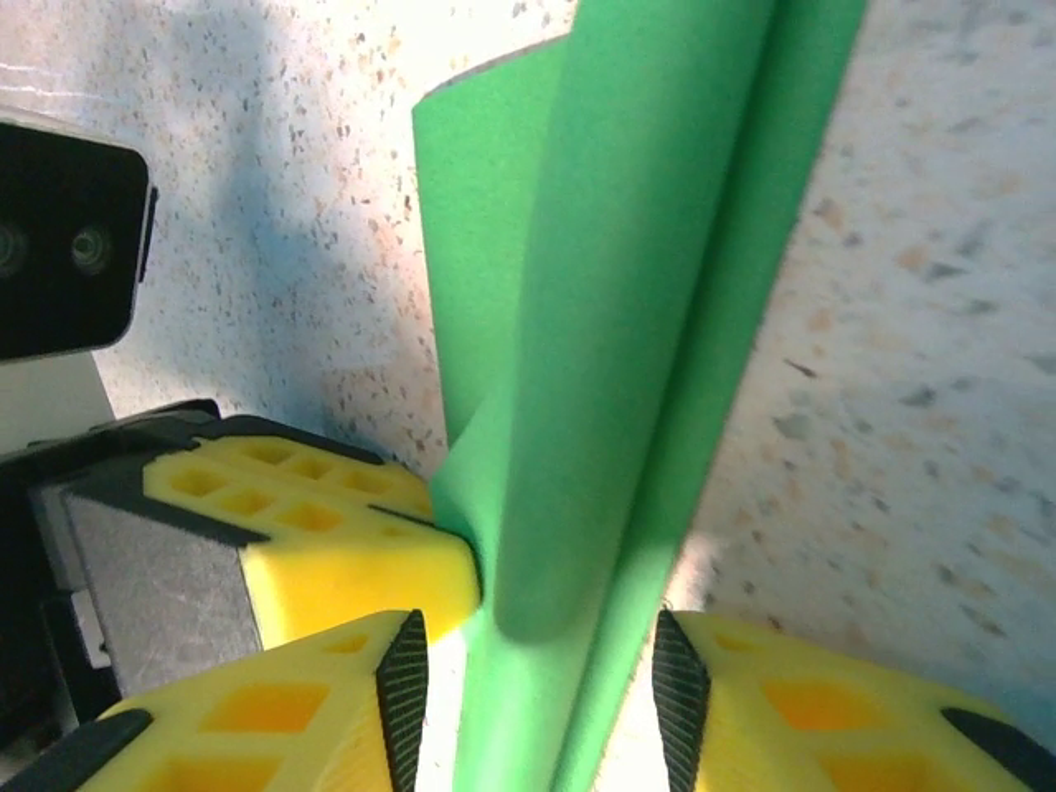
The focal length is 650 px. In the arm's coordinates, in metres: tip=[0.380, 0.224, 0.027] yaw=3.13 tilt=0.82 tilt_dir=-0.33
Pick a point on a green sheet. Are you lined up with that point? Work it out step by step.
Green sheet: at (588, 188)
Where the gripper would land, going straight down: (578, 620)
Error right in the picture ~ 0.005 m
Error up in the picture ~ 0.062 m
Picture right, in the arm's axes = (cos(yaw), sin(yaw)) = (cos(3.13), sin(3.13)) = (-1.000, 0.012)
Picture up, in the arm's axes = (-sin(yaw), cos(yaw)) = (-0.012, -1.000)
Move = error right * picture right + error up * picture up = 0.005 * (-1.000, 0.012) + 0.062 * (-0.012, -1.000) = (-0.006, -0.062) m
New position = tip + move = (0.380, 0.224) + (-0.006, -0.062) = (0.374, 0.162) m
Length of the move = sqrt((-0.006)**2 + (-0.062)**2) = 0.062 m
Lined up (within 0.02 m)? 0.062 >= 0.02, so no
